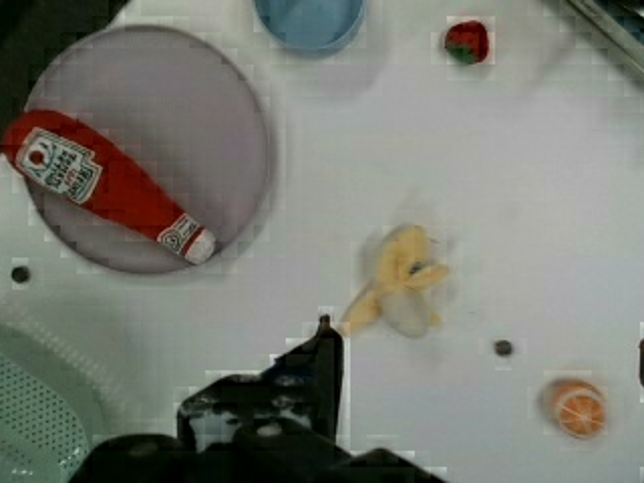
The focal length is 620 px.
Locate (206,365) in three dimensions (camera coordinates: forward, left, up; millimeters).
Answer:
(624, 113, -121)

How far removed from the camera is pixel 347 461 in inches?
3.42

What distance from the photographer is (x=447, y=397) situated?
61.3 cm

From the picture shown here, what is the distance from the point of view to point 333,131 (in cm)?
61.7

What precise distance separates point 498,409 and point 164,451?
1.857 feet

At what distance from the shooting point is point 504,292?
0.611 metres

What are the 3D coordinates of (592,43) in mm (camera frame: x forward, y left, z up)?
(599, -267, 196)

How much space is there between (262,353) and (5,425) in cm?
23.4

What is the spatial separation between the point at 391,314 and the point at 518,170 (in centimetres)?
19.3

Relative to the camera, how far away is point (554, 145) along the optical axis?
0.608 metres

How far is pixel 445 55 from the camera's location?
0.608m

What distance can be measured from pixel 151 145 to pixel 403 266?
266 mm

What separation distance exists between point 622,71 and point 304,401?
0.605 metres

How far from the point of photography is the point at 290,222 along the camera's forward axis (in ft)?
2.039

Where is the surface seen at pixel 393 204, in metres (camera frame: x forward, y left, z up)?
(0.616, -0.071, 0.037)

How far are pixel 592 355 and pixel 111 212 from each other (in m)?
0.472

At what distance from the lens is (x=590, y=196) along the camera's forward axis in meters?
0.607

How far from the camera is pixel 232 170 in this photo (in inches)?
24.02
